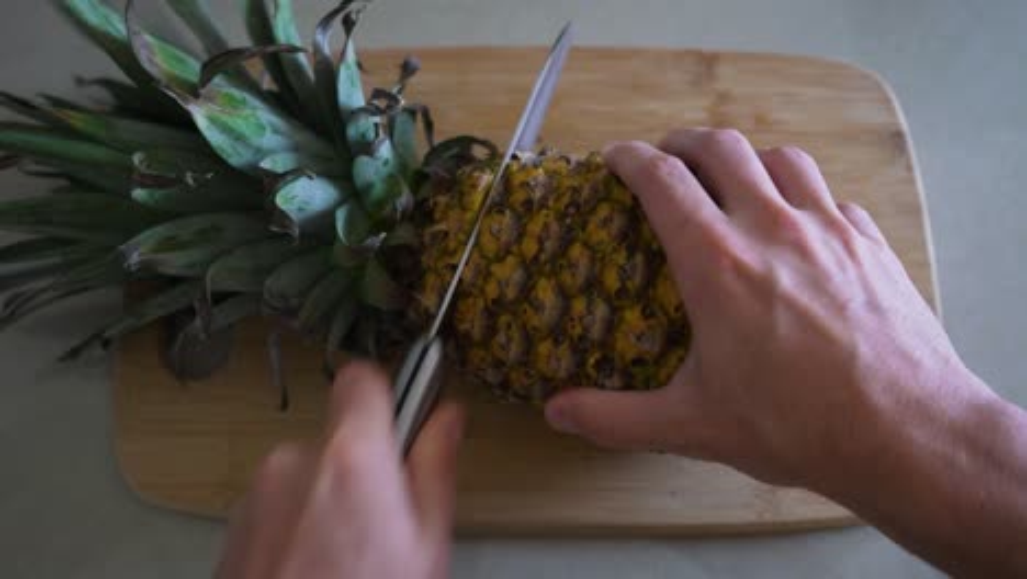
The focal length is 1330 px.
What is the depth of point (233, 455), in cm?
77.1
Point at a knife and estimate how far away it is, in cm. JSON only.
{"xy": [431, 343], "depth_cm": 64.8}
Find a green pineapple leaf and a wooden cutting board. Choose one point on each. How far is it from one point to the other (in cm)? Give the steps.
Green pineapple leaf: pixel (251, 130), depth ≈ 65.0 cm
Wooden cutting board: pixel (516, 437), depth ≈ 76.5 cm
Offset across the image ≈ 20.9 cm
Depth offset = 76.5 - 65.0 = 11.5 cm
Distance = √(offset across the image² + depth offset²) = √(20.9² + 11.5²) = 23.9 cm
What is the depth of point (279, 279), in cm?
66.4
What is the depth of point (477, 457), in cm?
76.1
